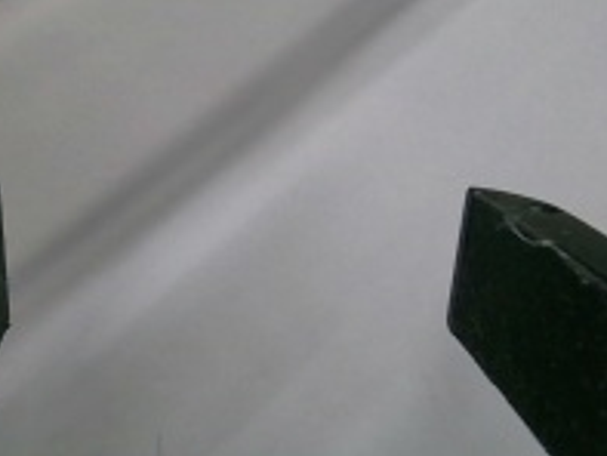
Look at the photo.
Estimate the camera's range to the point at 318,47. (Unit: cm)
Approximately 16.5 cm
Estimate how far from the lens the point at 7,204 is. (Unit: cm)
Approximately 13.1 cm
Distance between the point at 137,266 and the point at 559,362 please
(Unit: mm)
Approximately 79 mm
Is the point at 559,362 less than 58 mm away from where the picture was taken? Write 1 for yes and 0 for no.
0
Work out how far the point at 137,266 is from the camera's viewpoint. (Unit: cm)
Approximately 13.2 cm
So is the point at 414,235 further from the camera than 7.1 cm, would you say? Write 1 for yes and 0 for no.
1
